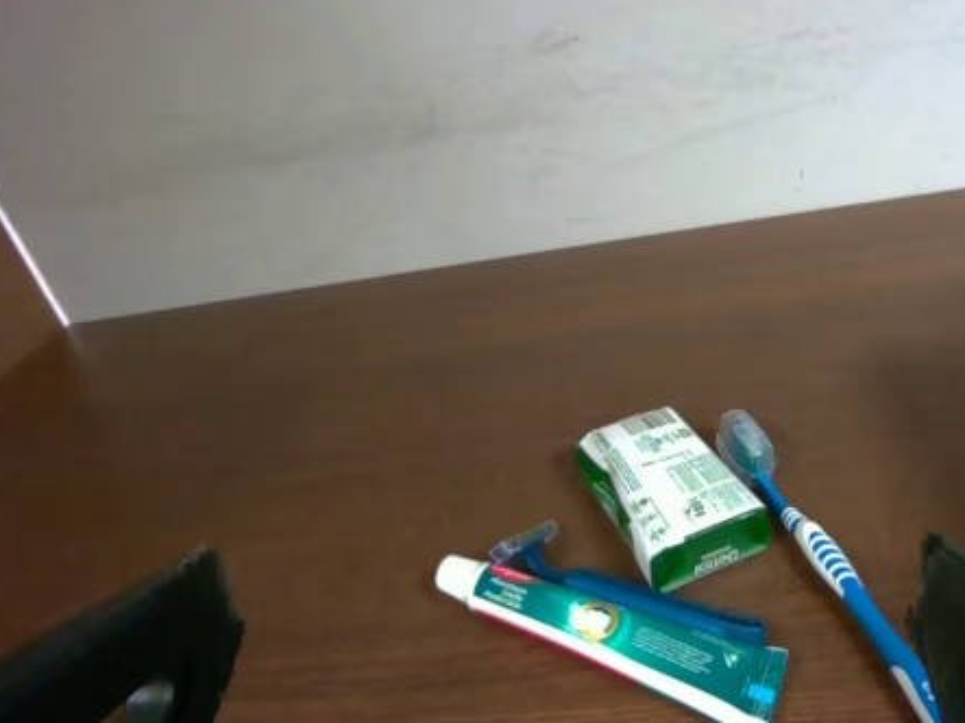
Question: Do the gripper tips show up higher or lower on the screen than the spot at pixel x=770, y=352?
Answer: lower

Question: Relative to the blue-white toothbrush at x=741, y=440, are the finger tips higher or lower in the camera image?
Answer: lower

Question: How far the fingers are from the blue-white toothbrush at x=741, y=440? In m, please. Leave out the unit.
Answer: 0.260

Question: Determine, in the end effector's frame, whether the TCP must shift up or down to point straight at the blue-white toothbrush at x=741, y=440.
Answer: down

